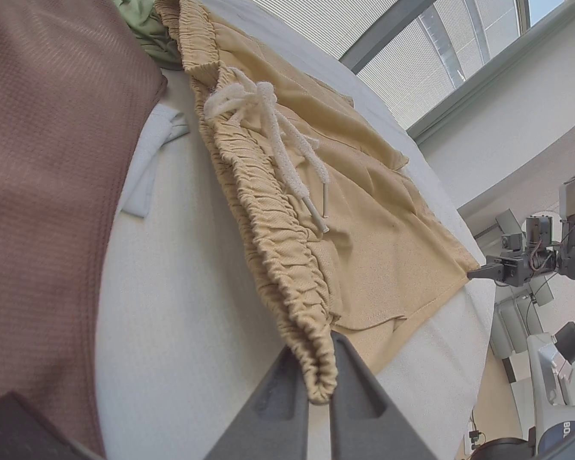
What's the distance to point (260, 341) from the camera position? 10.7 cm.
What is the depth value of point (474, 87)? 121.9 cm.
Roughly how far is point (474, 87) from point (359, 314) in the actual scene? 220.0 cm.
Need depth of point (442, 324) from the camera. 23.4 cm.
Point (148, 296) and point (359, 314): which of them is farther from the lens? Point (359, 314).
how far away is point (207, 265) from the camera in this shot 11.1 cm.
